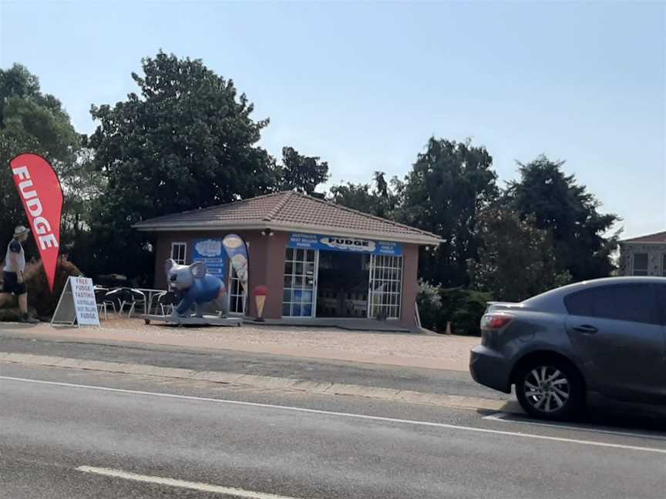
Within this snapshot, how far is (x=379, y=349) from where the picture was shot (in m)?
16.6

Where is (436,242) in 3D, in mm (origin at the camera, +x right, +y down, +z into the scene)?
(3440, -243, 26969)

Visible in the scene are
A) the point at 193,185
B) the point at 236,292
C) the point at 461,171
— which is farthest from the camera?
the point at 461,171

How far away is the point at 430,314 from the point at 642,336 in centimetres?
1945

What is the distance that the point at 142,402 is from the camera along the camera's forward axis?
9.61 metres

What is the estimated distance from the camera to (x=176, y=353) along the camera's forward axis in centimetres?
1420

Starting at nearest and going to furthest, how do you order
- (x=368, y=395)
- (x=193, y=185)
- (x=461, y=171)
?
(x=368, y=395), (x=193, y=185), (x=461, y=171)

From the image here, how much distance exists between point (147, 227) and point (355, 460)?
20.7 metres

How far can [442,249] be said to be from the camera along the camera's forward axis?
44719 mm

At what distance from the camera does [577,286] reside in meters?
9.54

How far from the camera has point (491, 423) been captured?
9.09 meters

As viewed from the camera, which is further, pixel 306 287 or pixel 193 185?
pixel 193 185

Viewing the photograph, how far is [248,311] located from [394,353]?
26.8 feet

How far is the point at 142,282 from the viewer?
28.7 metres

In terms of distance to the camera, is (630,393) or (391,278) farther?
(391,278)

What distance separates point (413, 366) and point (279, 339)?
506 cm

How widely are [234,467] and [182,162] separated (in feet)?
76.8

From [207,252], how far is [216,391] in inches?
563

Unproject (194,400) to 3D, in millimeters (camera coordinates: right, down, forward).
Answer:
(-1694, 1845, 9953)

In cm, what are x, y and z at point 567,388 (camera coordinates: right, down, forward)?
(265, 157, 917)

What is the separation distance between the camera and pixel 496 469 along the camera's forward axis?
683 cm

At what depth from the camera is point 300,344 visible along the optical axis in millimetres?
16875

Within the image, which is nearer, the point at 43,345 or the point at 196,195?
the point at 43,345
